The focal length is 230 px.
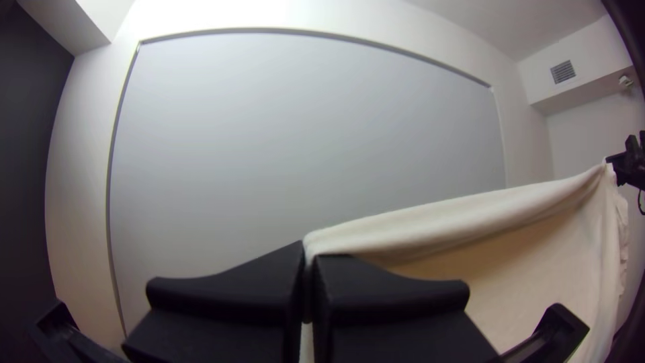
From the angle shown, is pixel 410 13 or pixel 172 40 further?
pixel 410 13

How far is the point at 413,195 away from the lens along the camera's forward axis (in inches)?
29.45

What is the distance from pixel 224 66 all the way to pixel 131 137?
1.387ft

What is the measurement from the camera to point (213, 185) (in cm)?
67.9

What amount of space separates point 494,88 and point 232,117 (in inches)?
48.53

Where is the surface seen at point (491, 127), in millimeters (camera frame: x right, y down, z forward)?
(867, -274, 804)

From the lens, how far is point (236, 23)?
698 mm

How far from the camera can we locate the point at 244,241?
68.3cm

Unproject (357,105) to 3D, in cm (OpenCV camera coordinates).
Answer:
(17.3, -27.2, 74.2)

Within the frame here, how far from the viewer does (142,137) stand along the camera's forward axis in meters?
0.655

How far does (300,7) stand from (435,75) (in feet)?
2.018

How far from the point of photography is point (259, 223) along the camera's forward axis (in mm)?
690

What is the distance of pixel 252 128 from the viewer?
70.1 cm

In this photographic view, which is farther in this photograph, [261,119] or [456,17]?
[456,17]

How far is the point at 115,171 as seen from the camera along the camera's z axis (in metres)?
0.636

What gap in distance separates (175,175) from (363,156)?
2.023ft

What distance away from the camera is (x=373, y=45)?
2.464ft

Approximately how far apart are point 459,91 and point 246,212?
98.9 cm

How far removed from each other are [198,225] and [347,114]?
602mm

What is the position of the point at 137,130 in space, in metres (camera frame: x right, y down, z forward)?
(-0.605, -0.200, 0.653)
